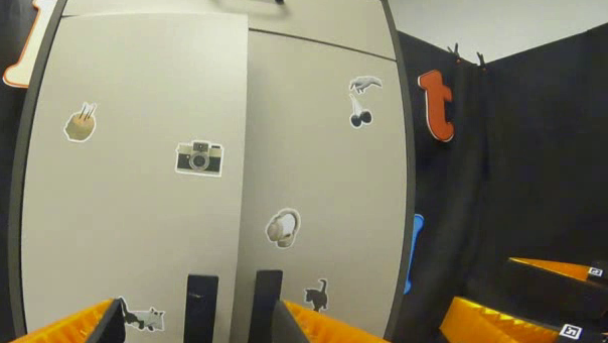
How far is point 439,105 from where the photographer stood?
37.31 inches

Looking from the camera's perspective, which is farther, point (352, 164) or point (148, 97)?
point (352, 164)

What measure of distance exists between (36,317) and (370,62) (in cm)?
56.4

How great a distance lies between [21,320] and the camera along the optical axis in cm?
21.9

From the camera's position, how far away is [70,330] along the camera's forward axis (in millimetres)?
84

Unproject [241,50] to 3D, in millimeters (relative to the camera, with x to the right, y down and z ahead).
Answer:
(-63, -152, 331)

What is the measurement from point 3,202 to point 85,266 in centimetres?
47.3

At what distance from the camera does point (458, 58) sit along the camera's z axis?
103.8 cm

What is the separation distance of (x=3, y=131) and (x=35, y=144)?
434 millimetres

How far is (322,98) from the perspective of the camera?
0.398 meters

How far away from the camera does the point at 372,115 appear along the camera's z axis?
1.387 ft

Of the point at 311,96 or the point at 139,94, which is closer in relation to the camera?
the point at 139,94

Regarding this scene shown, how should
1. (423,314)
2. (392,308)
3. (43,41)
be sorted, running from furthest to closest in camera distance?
(423,314)
(392,308)
(43,41)

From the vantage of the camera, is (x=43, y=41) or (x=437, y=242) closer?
(x=43, y=41)

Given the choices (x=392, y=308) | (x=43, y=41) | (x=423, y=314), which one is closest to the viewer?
(x=43, y=41)

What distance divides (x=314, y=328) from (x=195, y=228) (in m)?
0.203

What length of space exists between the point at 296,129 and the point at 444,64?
0.872 meters

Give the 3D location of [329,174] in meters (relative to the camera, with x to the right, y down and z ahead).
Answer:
(0.031, 0.004, 0.386)

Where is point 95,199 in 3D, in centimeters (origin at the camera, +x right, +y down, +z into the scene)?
(-20.0, 3.3, 26.4)

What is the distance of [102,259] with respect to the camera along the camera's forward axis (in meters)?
0.258

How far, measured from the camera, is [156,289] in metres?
0.271

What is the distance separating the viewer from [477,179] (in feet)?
3.317

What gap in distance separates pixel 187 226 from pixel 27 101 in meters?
0.253
